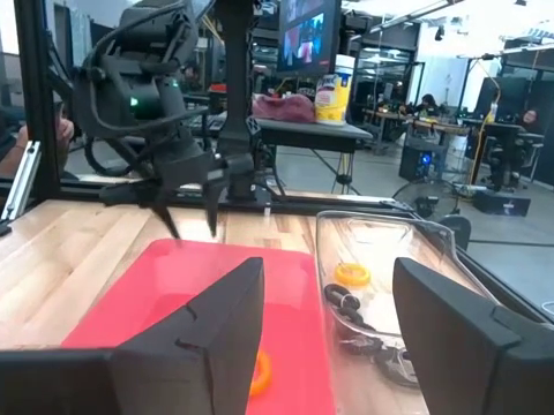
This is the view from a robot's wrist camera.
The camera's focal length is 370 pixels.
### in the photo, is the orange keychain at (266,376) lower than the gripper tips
Yes.

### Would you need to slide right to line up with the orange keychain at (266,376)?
No.

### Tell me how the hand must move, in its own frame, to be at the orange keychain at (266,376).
Left 39 mm, down 205 mm, forward 168 mm.

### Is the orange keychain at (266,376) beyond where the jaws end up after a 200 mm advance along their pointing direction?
No.

